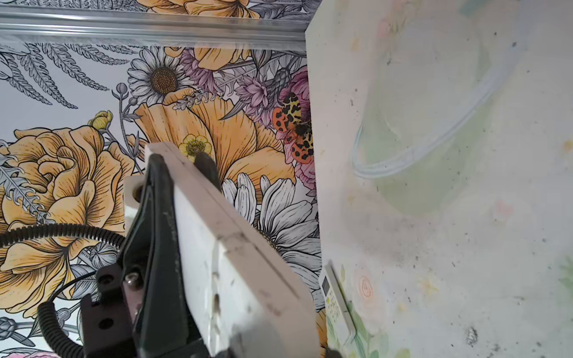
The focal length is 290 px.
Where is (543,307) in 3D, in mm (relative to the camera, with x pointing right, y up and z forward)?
(178, -84, 200)

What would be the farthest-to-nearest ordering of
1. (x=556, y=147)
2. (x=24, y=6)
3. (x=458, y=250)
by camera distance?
(x=24, y=6) > (x=458, y=250) > (x=556, y=147)

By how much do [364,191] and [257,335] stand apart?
372 millimetres

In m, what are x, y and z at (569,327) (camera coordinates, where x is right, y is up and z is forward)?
(0.182, -0.090, 0.186)

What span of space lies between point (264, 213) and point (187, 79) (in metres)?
0.313

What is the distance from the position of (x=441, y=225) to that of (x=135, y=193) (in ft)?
0.911

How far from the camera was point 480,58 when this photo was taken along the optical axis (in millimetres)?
245

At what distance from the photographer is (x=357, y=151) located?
439mm

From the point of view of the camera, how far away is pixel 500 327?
0.230 metres

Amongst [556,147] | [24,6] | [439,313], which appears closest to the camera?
[556,147]

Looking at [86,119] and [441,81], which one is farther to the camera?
[86,119]

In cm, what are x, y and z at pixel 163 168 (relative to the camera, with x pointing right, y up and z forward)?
(-5.2, 0.4, 12.1)

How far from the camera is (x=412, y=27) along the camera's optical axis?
1.053ft

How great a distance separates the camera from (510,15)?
222 mm

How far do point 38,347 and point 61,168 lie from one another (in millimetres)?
319

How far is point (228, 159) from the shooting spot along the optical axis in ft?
2.055

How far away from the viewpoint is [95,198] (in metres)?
0.554

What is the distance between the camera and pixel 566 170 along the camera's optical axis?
18.9 centimetres

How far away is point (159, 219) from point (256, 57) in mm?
603

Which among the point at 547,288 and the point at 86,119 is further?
the point at 86,119

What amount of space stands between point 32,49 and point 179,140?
11.98 inches

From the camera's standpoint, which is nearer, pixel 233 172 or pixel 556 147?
pixel 556 147

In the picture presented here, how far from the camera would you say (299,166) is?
665 mm
